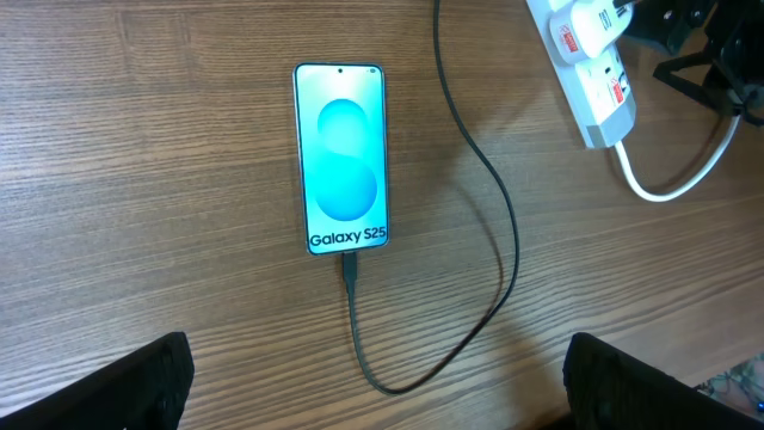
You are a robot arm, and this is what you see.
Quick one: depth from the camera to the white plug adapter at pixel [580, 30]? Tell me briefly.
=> Around 315 mm.
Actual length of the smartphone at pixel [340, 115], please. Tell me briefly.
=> I'd put the smartphone at pixel [340, 115] at 144 mm.
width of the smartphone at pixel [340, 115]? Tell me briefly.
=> My estimate is 69 mm.
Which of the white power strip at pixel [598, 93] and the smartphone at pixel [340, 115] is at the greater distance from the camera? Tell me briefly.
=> I think the white power strip.
